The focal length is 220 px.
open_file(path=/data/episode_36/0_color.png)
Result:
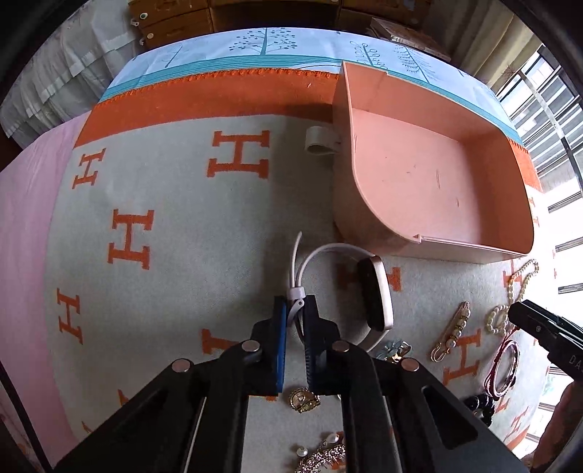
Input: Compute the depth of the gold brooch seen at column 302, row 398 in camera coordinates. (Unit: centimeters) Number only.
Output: 11.3
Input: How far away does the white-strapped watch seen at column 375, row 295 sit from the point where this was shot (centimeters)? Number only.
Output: 11.5
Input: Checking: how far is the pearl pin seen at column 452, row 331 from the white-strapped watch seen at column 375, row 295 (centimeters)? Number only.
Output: 8.1
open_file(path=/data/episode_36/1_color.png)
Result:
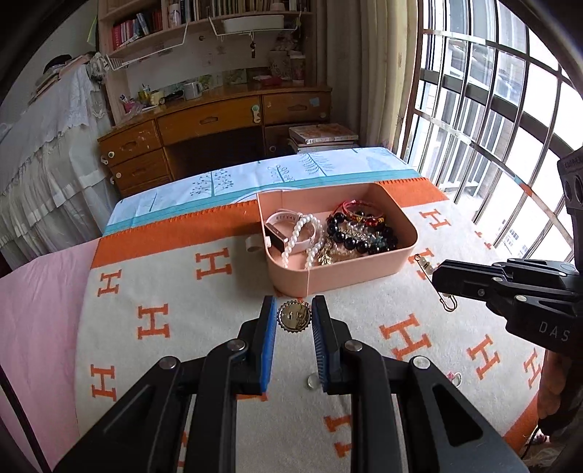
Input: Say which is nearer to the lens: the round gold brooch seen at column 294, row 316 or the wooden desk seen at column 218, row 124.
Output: round gold brooch
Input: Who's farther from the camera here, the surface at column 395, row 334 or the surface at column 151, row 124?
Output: surface at column 151, row 124
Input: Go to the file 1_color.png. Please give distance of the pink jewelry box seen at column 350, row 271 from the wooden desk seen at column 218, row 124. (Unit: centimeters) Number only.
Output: 97.2
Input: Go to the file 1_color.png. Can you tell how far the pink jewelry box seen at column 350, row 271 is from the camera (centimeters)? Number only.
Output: 22.1
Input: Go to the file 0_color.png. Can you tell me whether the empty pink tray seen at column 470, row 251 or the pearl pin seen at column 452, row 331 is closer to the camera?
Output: empty pink tray
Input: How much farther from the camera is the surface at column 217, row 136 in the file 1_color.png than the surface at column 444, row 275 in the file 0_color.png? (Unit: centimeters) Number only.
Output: 97.2
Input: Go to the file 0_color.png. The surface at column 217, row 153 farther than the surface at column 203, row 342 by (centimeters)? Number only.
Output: 2.7
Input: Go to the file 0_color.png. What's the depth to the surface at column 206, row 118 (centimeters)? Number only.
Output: 15.5
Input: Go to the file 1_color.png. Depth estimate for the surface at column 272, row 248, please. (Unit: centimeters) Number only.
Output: 28.1
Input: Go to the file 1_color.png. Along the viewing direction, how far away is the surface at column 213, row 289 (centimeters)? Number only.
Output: 24.6
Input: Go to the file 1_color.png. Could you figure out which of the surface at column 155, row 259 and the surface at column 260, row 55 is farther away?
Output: surface at column 260, row 55
